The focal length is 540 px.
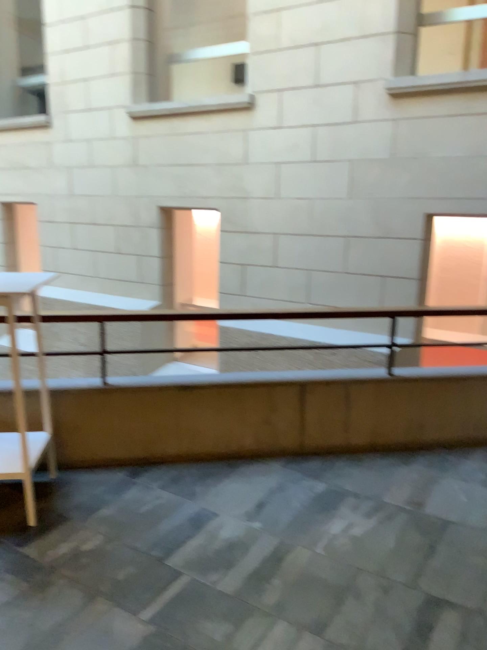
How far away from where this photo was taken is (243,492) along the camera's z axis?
9.69 feet

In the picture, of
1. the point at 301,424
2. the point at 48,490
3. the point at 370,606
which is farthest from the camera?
the point at 301,424

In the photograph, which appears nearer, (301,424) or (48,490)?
(48,490)

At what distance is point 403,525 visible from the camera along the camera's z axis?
8.85ft

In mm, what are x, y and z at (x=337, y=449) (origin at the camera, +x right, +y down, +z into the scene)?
(620, 859, 3523)

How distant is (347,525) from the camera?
2686 millimetres

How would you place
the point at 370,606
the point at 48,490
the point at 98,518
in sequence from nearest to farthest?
the point at 370,606 → the point at 98,518 → the point at 48,490

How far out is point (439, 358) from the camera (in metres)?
3.68

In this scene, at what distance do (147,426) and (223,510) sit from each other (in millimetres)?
774

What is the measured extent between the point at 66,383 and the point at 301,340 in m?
1.46

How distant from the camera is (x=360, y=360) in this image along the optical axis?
141 inches

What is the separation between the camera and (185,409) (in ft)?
10.8

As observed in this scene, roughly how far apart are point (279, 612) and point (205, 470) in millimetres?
1190

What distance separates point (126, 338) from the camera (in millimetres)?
3240

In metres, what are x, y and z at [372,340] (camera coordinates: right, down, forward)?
(0.86, 0.15, 3.54)

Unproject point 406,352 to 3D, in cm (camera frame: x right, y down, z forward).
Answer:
(111, 24, 368)

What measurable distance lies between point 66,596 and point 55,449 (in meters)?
1.17

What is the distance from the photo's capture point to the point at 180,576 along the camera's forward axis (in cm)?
230

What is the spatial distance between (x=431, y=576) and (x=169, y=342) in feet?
6.09

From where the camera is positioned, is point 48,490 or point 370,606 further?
point 48,490

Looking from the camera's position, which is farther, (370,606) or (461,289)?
(461,289)

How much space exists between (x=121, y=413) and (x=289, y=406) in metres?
1.04

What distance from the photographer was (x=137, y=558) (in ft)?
7.89
